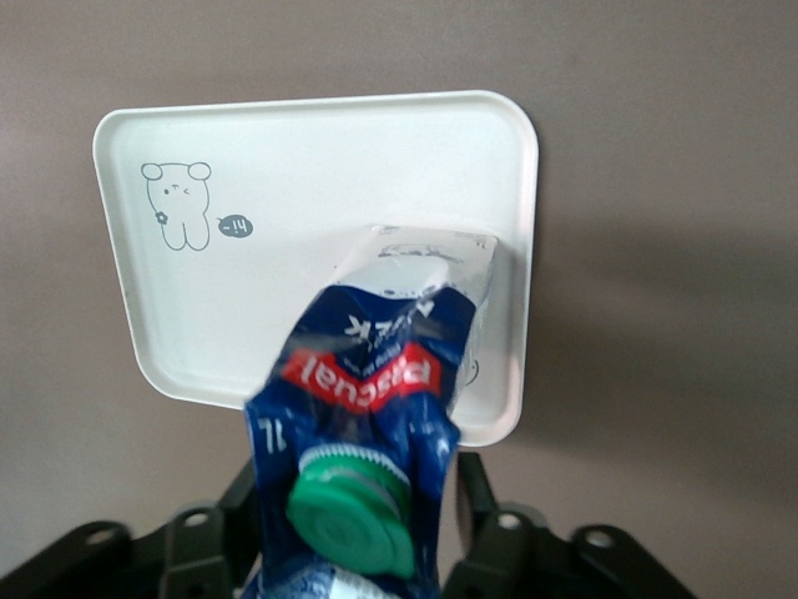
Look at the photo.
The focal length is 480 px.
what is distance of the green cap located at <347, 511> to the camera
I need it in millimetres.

106 millimetres.

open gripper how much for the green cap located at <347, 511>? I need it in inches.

1.1 inches.

